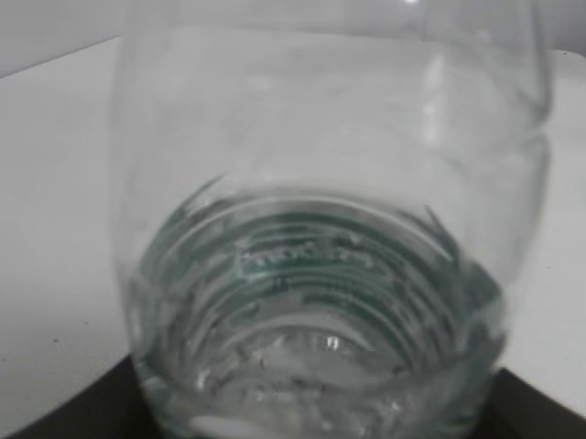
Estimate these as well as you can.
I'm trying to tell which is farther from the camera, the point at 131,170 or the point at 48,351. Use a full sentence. Seen from the camera, of the point at 131,170 and the point at 48,351 the further one is the point at 131,170.
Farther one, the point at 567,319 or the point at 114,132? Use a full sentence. Of the point at 567,319 and the point at 114,132, the more remote from the camera is the point at 114,132.
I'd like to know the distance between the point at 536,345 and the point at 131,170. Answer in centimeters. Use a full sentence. The point at 536,345 and the point at 131,170 are 24.5 cm apart.
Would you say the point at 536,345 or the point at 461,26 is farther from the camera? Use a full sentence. Of the two, the point at 536,345 and the point at 461,26, the farther is the point at 461,26.
